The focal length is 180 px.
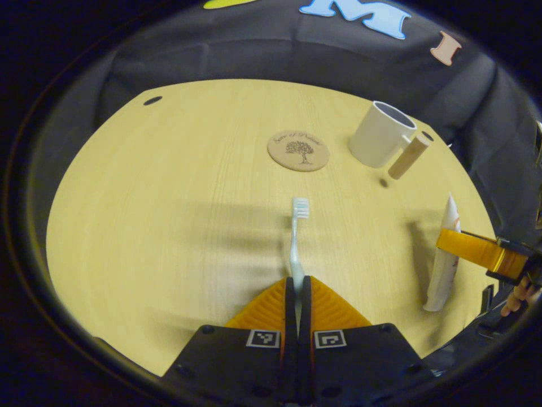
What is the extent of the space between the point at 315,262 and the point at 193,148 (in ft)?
0.86

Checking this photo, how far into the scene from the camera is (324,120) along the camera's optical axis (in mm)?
350

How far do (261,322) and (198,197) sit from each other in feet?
0.60

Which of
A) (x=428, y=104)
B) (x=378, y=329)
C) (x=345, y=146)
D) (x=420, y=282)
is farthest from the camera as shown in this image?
(x=428, y=104)

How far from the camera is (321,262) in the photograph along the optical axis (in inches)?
7.40

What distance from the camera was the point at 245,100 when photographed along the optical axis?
36.9cm

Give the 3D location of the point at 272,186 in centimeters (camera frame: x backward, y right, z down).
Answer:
(-23.8, 0.2, -2.5)

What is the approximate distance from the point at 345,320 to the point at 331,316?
0.033 feet

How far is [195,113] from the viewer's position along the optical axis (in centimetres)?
32.6

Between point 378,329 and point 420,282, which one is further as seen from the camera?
point 420,282

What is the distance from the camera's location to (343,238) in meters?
0.21

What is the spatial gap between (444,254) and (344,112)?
0.43 m

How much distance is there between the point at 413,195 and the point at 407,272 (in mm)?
169

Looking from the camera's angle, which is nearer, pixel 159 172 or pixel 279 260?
pixel 279 260

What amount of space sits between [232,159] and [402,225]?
0.28 meters

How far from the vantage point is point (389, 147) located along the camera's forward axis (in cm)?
22.8

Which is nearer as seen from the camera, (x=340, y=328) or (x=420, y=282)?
(x=340, y=328)

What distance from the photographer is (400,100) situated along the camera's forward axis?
505 mm

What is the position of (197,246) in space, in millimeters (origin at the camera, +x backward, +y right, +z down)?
(-186, -84, 53)

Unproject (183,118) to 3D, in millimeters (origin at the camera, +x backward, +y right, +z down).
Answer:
(-314, -194, -204)

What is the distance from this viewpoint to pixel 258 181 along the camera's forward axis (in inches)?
9.48

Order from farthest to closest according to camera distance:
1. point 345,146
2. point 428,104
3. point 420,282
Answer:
point 428,104 → point 345,146 → point 420,282

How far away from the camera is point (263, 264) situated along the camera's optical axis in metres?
0.18
